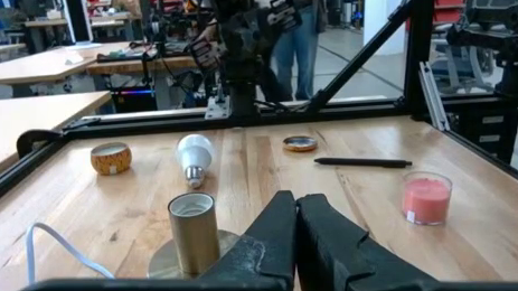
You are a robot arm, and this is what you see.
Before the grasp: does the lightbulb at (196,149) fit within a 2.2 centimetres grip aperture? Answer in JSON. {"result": false}
